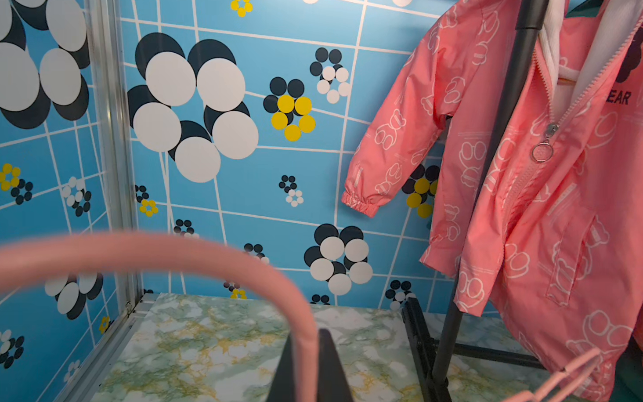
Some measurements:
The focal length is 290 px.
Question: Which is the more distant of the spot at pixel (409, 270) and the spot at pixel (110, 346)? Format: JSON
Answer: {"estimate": "spot at pixel (409, 270)"}

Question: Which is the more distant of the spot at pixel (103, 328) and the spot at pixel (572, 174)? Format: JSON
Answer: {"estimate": "spot at pixel (103, 328)"}

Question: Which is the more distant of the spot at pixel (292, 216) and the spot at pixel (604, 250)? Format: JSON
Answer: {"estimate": "spot at pixel (292, 216)"}

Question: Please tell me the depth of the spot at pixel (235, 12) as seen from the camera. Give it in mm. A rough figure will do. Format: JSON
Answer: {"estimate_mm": 498}

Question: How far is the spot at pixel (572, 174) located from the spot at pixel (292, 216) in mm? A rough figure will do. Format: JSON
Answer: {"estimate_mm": 457}

